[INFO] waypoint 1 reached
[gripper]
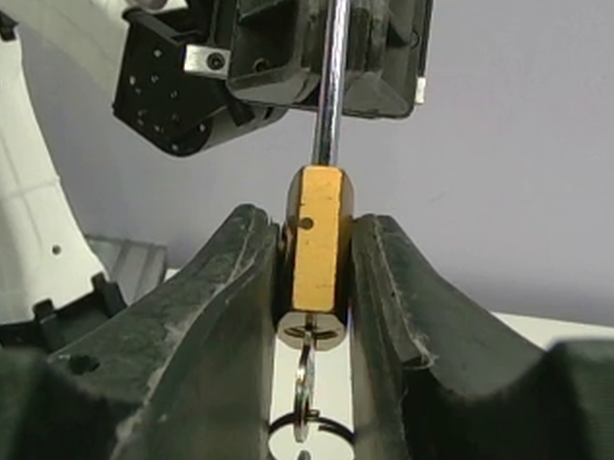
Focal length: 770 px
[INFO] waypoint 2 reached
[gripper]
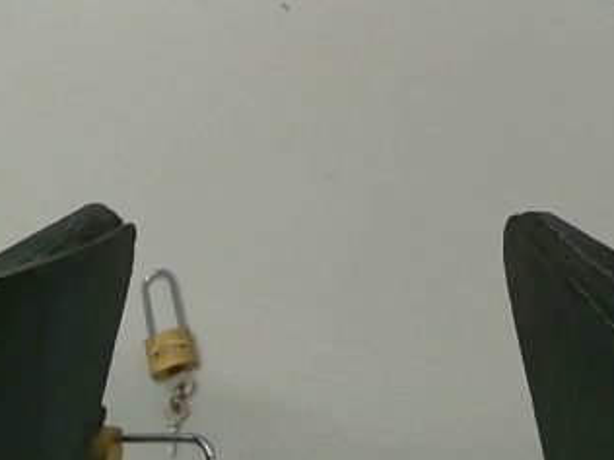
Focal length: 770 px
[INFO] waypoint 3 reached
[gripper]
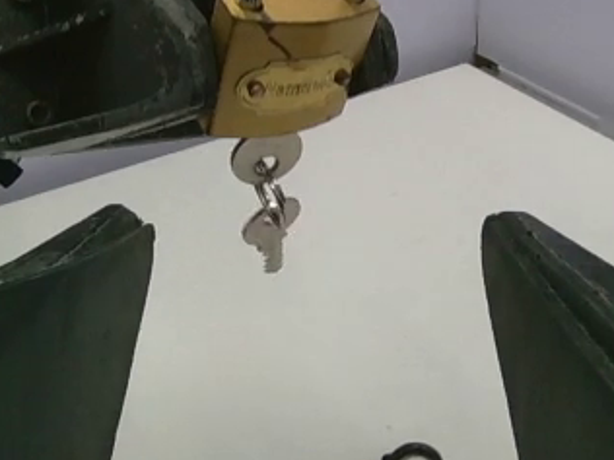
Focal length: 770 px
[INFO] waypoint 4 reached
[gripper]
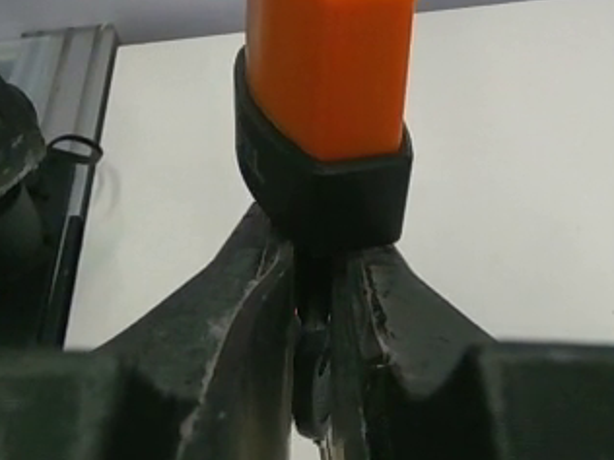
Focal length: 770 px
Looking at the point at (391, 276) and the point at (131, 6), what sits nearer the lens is the point at (391, 276).
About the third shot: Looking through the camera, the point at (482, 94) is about 85.8cm away.
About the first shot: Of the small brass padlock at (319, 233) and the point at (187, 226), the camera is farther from the point at (187, 226).
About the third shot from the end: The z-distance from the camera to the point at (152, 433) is 47.6cm.
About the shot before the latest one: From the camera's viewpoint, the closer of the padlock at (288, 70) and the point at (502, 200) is the padlock at (288, 70).
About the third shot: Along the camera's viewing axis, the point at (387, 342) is 55.8cm out.
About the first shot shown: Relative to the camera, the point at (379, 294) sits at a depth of 10.0cm.
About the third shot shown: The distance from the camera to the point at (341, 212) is 69.1cm.
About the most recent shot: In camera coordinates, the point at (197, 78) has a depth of 67.4cm.
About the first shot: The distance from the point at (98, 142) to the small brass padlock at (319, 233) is 71.9cm.
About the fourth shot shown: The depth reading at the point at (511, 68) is 64.5cm.
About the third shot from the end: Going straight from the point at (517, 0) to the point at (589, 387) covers 62.9cm.
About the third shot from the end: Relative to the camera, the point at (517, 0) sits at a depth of 67.0cm.
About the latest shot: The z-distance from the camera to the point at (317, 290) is 12.7cm.
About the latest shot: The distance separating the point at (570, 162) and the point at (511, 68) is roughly 12.1cm.
